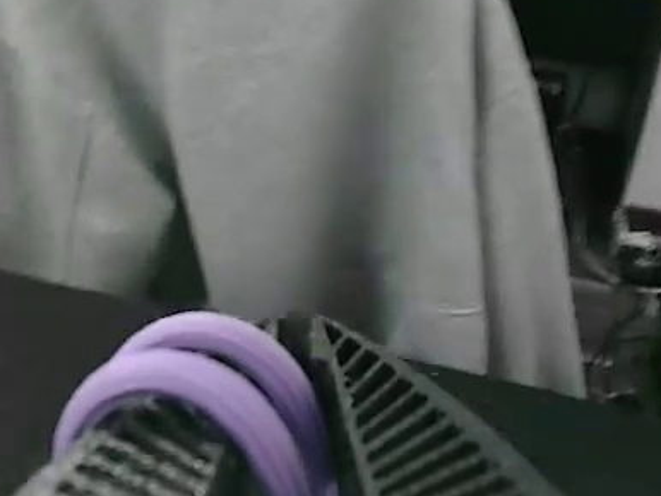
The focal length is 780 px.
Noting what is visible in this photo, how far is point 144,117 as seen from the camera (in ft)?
2.26

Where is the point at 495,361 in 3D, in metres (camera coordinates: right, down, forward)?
(0.160, 0.110, 0.756)

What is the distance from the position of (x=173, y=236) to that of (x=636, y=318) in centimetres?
111.2

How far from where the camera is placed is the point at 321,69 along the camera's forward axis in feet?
1.99

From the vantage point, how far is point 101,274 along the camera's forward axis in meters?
0.74

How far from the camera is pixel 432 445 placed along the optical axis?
3.92 inches

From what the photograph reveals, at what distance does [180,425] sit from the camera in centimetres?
10.3

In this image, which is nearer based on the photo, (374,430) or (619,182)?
(374,430)

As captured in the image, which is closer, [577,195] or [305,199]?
[305,199]

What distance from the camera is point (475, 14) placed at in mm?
601

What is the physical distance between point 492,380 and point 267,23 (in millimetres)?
321

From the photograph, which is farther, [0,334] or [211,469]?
[0,334]

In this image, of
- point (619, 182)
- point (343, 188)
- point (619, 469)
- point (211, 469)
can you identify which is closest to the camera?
point (211, 469)

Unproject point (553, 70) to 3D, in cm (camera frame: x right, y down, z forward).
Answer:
(48.5, -38.4, 165.2)

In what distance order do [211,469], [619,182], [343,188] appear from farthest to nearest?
1. [619,182]
2. [343,188]
3. [211,469]

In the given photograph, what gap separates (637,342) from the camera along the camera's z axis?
4.899 ft

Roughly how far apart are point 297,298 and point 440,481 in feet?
2.12

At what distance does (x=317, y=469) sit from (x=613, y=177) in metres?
1.77

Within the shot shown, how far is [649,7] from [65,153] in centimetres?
129.7

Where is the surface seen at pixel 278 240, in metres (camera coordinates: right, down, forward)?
(-0.047, -0.007, 0.697)

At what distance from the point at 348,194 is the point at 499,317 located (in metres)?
0.18

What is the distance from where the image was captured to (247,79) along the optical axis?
62.1cm

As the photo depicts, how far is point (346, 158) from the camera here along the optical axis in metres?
0.67
